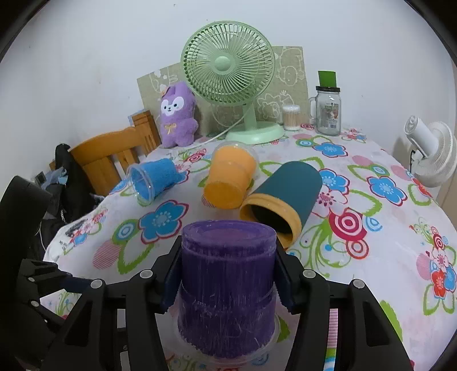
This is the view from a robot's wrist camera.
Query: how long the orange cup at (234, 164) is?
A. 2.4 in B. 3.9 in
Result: B
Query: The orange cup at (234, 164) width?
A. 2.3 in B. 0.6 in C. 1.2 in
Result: A
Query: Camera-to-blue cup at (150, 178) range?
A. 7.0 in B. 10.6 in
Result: B
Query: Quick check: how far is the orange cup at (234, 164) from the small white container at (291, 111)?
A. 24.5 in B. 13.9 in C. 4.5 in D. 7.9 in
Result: B
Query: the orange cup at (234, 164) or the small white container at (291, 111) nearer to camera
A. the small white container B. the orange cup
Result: B
